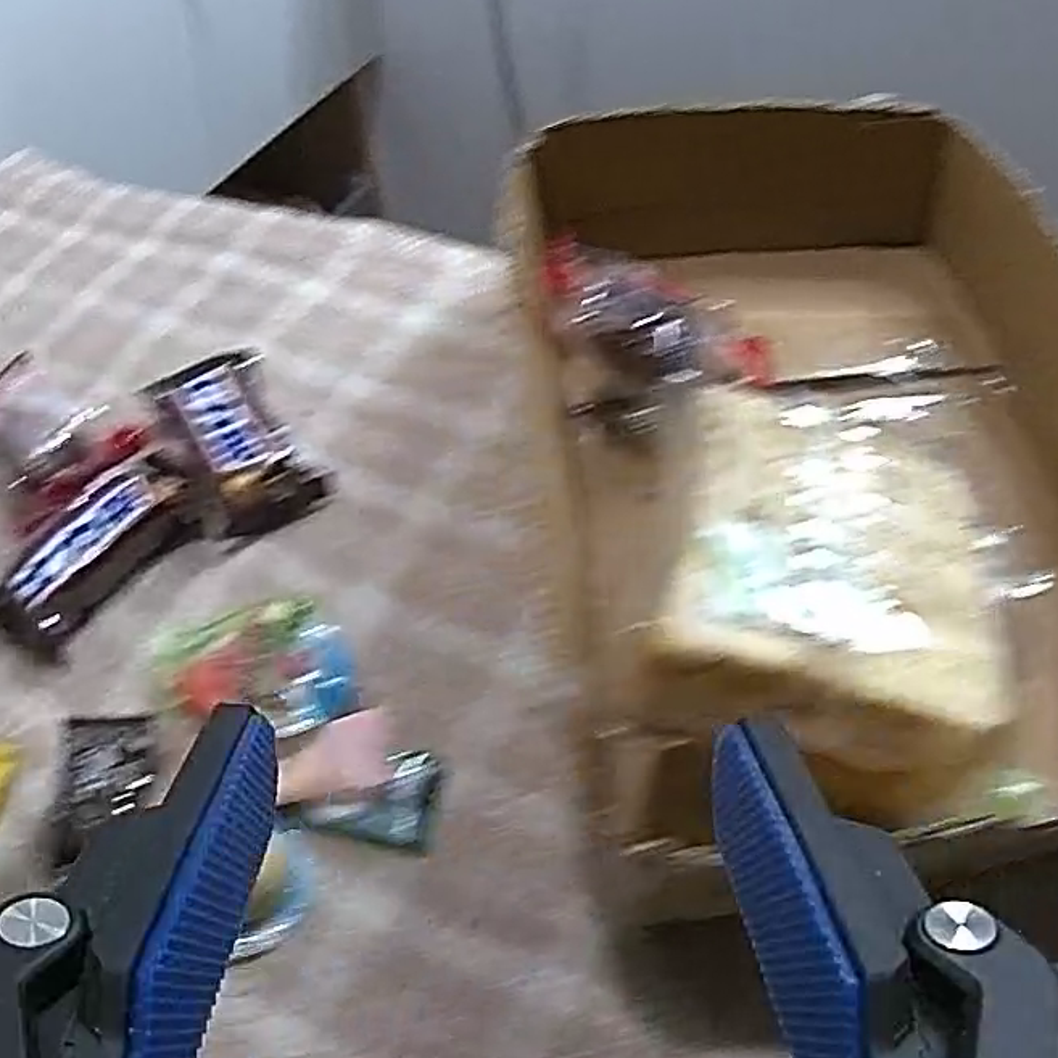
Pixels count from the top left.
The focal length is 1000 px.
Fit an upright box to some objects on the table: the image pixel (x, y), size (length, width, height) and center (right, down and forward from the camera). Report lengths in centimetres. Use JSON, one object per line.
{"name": "chocolate bar", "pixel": [247, 475], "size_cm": [7.1, 4.0, 2.0], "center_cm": [-9.5, -2.8, 30.8]}

